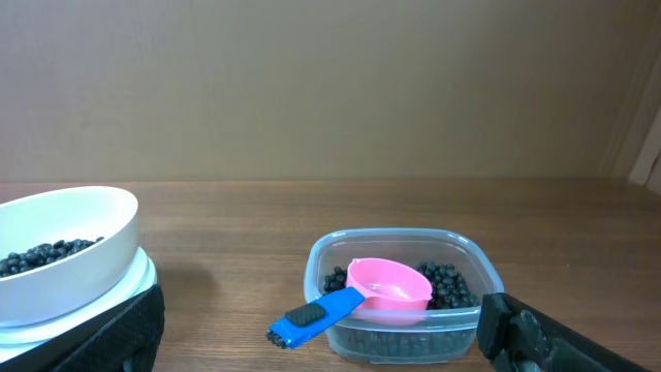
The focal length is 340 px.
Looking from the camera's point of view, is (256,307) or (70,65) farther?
(70,65)

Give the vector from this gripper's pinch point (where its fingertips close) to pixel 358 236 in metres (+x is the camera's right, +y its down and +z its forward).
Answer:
(0.032, 0.016, 0.244)

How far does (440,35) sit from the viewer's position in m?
0.53

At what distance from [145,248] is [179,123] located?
9.96 inches

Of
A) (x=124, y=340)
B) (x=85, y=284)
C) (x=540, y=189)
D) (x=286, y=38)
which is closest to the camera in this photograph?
(x=124, y=340)

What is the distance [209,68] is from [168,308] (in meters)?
0.39

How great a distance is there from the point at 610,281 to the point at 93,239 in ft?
1.95

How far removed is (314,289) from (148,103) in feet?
1.65

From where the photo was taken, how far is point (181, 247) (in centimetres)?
45.3

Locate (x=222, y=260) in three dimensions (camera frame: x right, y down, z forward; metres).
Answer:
(-0.132, 0.095, 0.423)

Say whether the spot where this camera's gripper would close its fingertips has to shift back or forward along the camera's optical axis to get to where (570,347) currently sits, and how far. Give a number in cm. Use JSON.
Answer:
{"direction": "back", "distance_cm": 3.0}

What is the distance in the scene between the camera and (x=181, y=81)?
1.882ft

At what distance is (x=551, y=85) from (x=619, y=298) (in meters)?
0.36

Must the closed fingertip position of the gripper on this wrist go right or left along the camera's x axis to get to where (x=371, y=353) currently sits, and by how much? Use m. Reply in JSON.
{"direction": "right", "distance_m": 0.036}

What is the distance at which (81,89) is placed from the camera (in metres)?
0.58

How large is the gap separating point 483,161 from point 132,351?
2.111 feet

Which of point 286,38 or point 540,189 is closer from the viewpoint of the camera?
point 286,38

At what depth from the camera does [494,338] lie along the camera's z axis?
0.09 metres

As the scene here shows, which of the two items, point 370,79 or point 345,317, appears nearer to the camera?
point 345,317

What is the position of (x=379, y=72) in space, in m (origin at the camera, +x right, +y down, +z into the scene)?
(0.088, -0.188, 0.557)

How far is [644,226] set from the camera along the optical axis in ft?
1.55

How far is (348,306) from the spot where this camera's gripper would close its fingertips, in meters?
0.15

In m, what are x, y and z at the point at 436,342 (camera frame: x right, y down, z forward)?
(0.082, 0.118, 0.251)

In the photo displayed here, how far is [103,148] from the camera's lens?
633mm

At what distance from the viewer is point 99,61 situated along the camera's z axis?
564mm

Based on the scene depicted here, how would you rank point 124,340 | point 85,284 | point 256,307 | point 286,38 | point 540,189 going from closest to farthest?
point 124,340, point 85,284, point 256,307, point 286,38, point 540,189

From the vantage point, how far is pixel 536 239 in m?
0.45
